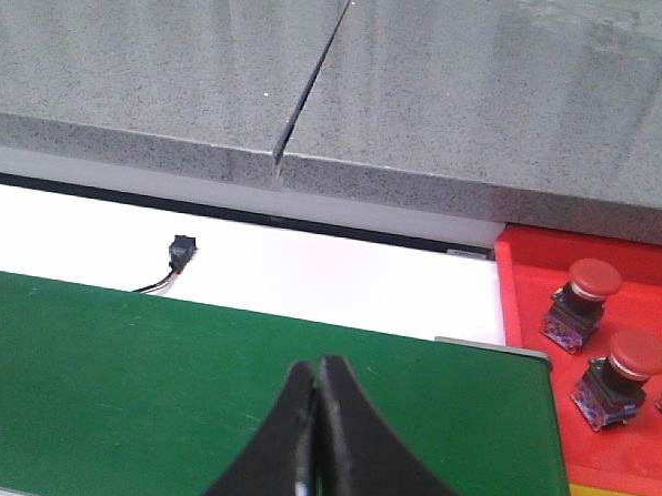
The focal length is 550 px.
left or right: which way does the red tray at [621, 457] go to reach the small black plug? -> left
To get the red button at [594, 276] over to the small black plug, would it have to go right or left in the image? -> left
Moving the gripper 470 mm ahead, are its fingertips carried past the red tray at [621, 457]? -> yes
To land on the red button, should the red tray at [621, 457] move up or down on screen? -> up
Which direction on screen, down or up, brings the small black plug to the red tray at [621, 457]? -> down
